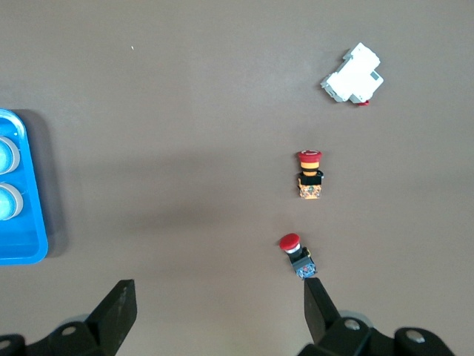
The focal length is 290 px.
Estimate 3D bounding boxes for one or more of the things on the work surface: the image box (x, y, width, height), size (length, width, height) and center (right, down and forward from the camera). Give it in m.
red emergency stop button: [298, 150, 24, 13], [0.035, 0.017, 0.030], [0.118, -0.036, 0.473] m

